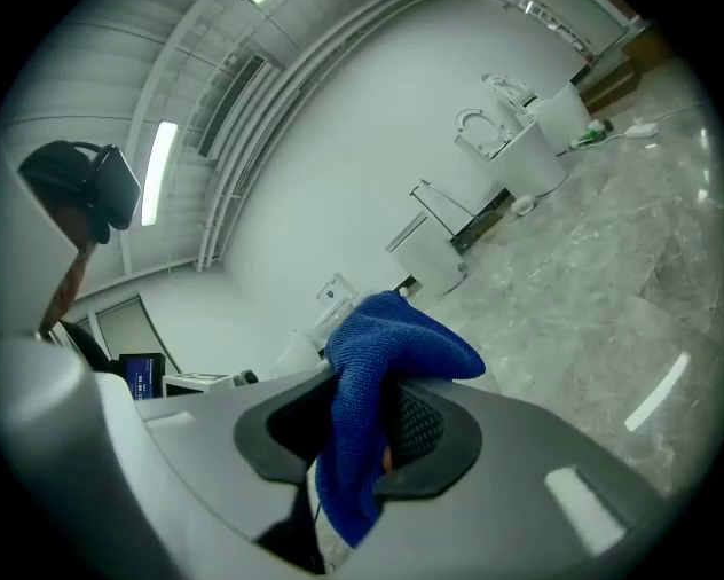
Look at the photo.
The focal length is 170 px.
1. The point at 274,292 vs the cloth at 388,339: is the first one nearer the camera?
No.
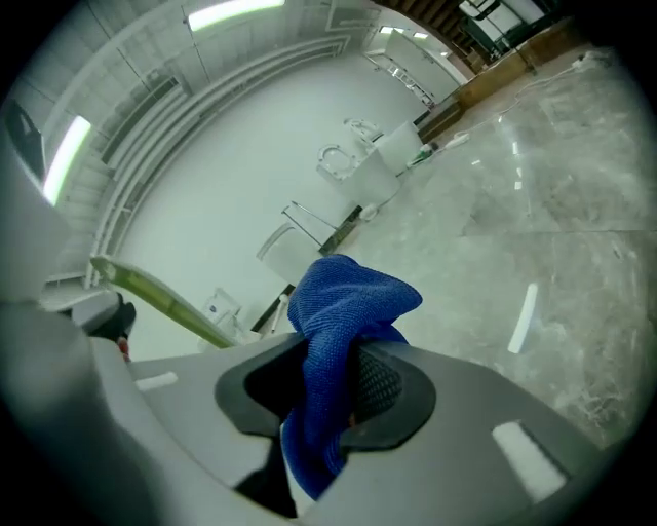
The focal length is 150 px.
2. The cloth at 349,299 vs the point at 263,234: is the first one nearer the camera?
Yes.
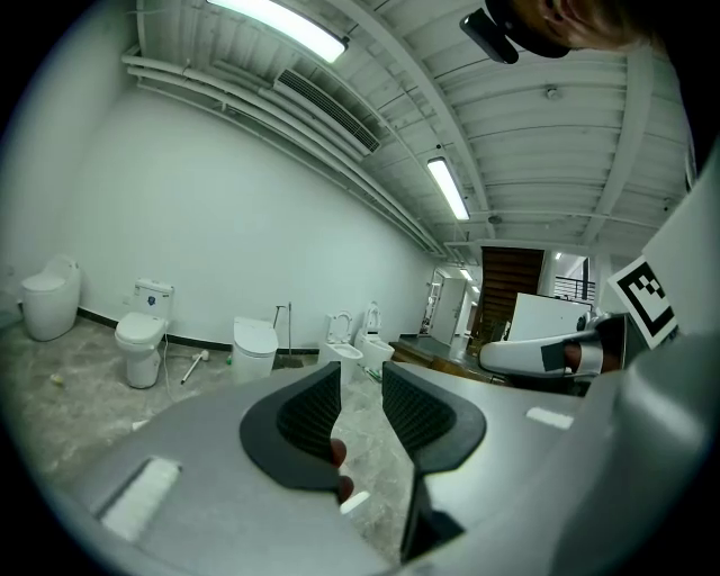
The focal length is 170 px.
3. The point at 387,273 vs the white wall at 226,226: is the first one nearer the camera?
No.
